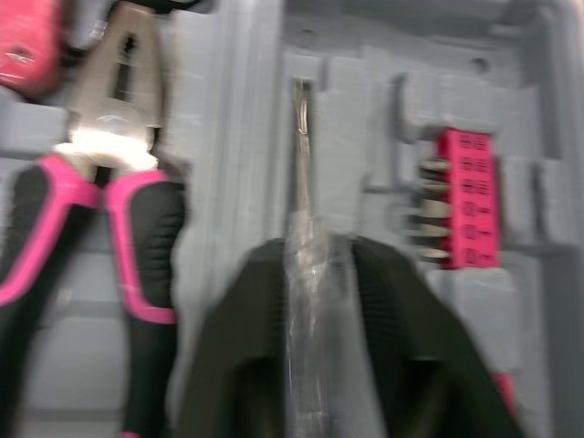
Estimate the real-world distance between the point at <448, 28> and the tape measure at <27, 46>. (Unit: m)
It's about 0.143 m.
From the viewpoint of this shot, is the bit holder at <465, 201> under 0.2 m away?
yep
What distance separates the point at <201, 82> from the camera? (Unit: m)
Roughly 0.114 m.
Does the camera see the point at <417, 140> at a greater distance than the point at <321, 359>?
yep
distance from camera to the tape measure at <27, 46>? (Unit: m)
Looks like 0.109 m.
